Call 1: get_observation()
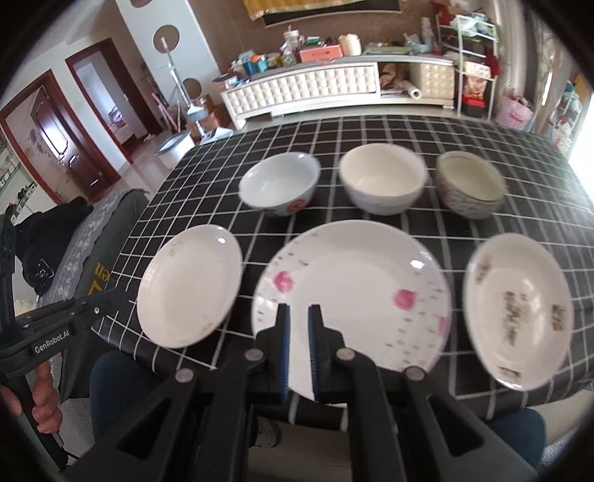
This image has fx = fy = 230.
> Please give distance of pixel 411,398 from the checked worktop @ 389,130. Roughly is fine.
0.48 m.
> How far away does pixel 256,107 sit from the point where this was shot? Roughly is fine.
1.47 m.
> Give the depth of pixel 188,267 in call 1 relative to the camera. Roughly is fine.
0.30 m.
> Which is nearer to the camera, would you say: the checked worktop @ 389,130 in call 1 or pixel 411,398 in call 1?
Pixel 411,398 in call 1.
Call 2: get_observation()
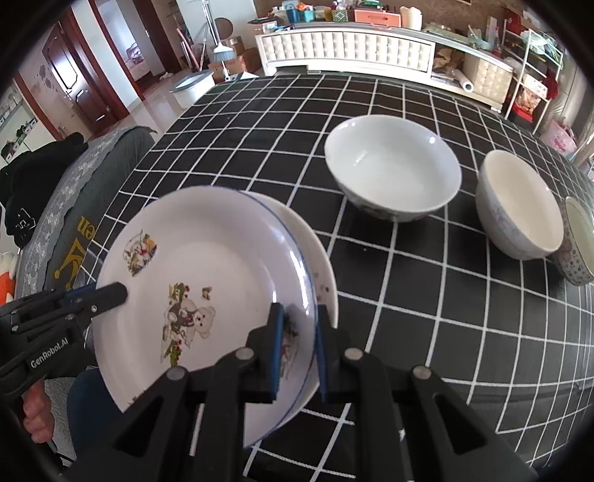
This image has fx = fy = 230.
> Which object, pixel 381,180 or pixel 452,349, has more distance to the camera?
Pixel 381,180.
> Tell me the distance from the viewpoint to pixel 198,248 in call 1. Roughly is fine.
0.30 m.
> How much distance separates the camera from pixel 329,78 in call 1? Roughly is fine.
1.21 m.
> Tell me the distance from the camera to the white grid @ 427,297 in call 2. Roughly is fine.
0.16 m.
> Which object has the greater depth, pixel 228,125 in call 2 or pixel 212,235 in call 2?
Pixel 228,125 in call 2.
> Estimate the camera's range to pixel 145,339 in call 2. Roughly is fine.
0.14 m.
